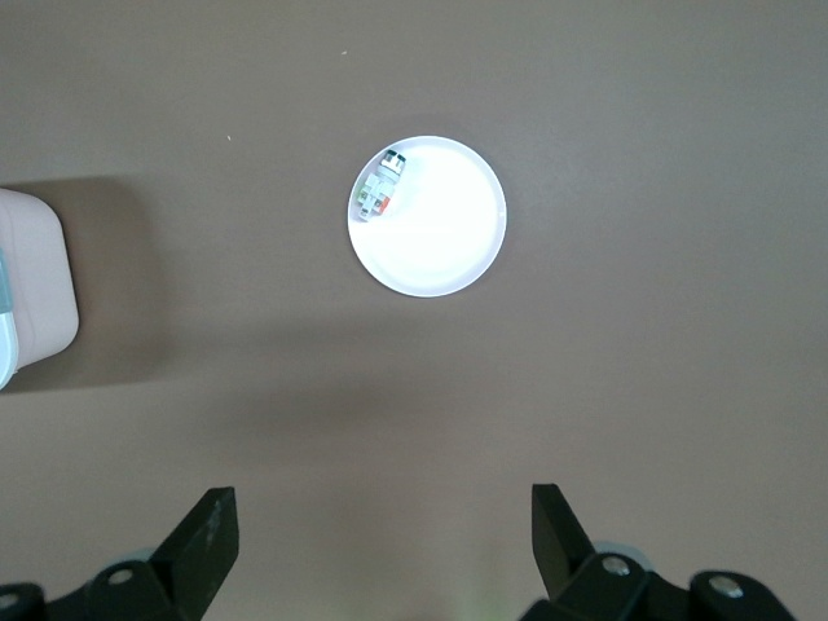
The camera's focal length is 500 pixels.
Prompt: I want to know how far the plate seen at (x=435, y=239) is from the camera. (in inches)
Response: Around 23.6 in

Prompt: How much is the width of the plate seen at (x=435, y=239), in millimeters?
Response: Around 184 mm

